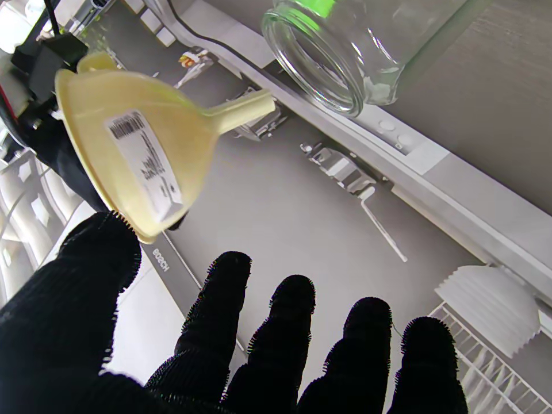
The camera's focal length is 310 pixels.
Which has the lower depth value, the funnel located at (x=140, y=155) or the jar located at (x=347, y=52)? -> The funnel
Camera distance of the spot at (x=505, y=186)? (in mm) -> 463 millimeters
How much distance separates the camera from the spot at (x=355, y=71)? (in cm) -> 20.5 centimeters
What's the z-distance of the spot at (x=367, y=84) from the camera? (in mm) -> 213 millimeters
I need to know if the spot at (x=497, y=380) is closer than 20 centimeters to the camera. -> No
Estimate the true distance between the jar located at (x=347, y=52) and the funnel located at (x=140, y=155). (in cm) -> 13.8 centimeters
